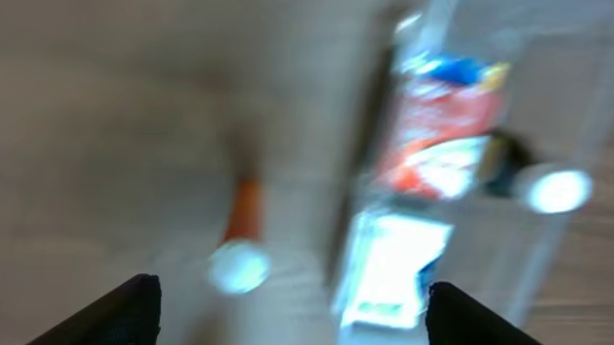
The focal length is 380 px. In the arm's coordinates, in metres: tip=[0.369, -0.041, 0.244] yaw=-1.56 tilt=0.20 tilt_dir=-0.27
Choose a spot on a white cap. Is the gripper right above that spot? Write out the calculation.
White cap: pixel (240, 259)
Going straight down, the gripper lands at: (275, 125)
Offset right in the picture ≈ -0.023 m
Offset up in the picture ≈ -0.057 m
Picture right, in the arm's axes = (cos(yaw), sin(yaw)) = (cos(-1.56), sin(-1.56)) = (0.011, -1.000)
Picture up, in the arm's axes = (-sin(yaw), cos(yaw)) = (1.000, 0.011)
Move = offset right × picture right + offset up × picture up = -0.023 × (0.011, -1.000) + (-0.057) × (1.000, 0.011) = (-0.057, 0.022) m
Goal = tip + move = (0.369, -0.041) + (-0.057, 0.022) = (0.312, -0.019) m
Distance to move = √((-0.057)² + 0.022²) = 0.061 m
Lined up (within 0.02 m)? 0.061 ≥ 0.02, so no
